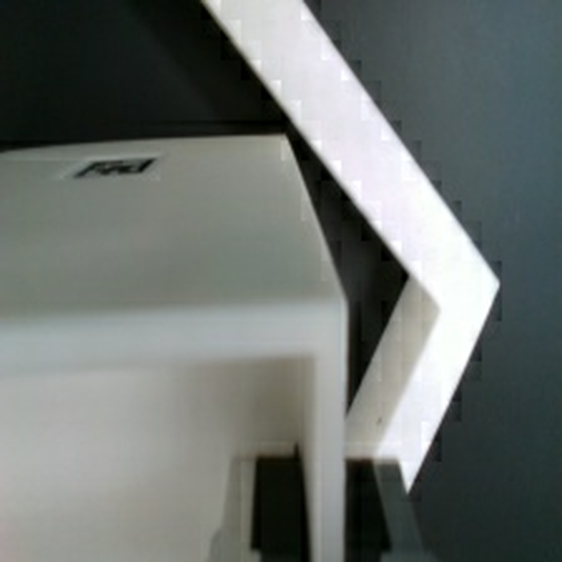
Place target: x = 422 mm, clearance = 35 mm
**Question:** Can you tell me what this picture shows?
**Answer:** A close-up of a pale, box-like object with an open front beside a white angular frame, against a dark grey background, with dark parts at the bottom edge.

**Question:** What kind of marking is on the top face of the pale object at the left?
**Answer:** A small dark printed marking

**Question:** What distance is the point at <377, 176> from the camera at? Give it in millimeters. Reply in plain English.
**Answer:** Seen from the camera, the point at <377, 176> lies at a depth of 154 millimeters.

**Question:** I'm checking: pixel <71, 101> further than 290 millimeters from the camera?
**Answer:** no

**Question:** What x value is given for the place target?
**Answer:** 422 mm

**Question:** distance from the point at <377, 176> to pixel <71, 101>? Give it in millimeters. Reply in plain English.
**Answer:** The estimated distance from pixel <71, 101> to the point at <377, 176> is 124 millimeters.

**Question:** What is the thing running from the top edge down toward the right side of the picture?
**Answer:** A white, angled frame-like piece

